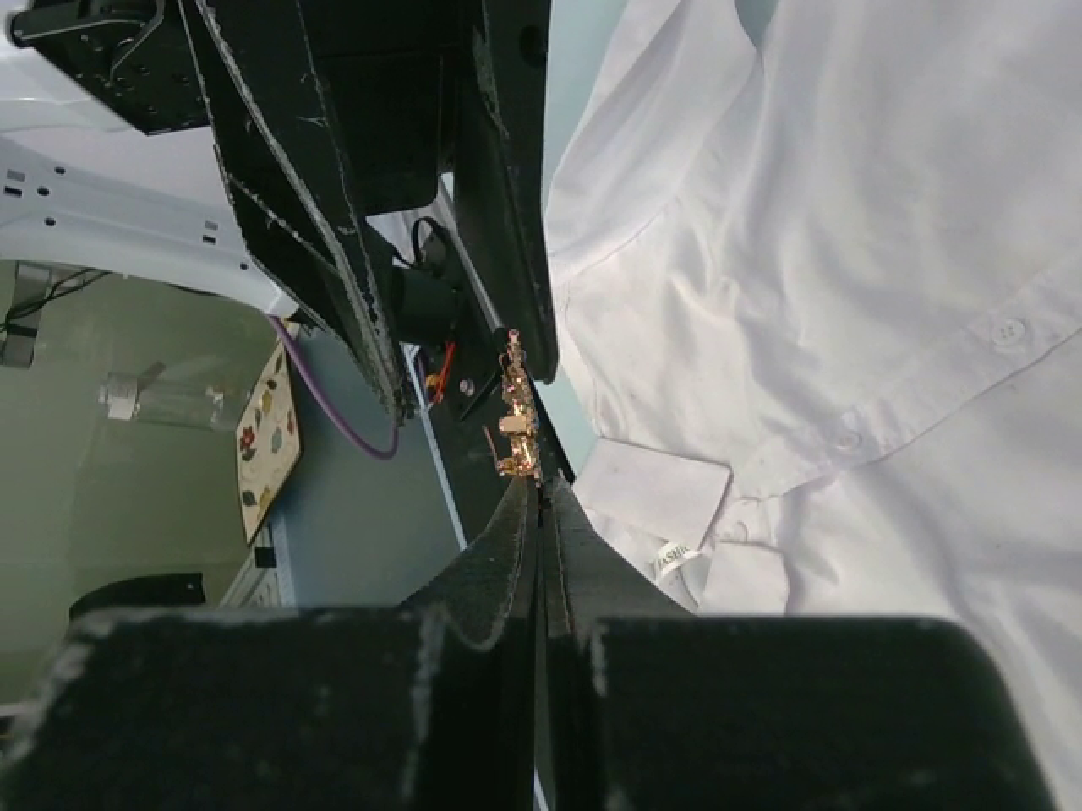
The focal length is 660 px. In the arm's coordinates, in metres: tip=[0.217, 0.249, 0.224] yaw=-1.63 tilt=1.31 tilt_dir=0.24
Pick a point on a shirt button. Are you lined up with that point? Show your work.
Shirt button: at (1008, 330)
Where the gripper would land if lowered vertically: (900, 539)
Offset right in the picture ≈ 0.053 m
Offset up in the picture ≈ 0.078 m
Picture right, in the arm's axes = (cos(yaw), sin(yaw)) = (cos(-1.63), sin(-1.63)) = (-0.059, -0.998)
Picture up, in the arm's axes = (-sin(yaw), cos(yaw)) = (0.998, -0.059)
Move = offset right × picture right + offset up × picture up = 0.053 × (-0.059, -0.998) + 0.078 × (0.998, -0.059) = (0.075, -0.057) m
New position = tip + move = (0.217, 0.249) + (0.075, -0.057) = (0.292, 0.192) m
Length of the move = √(0.075² + (-0.057)²) = 0.094 m
Lined up (within 0.02 m)? 0.094 ≥ 0.02, so no
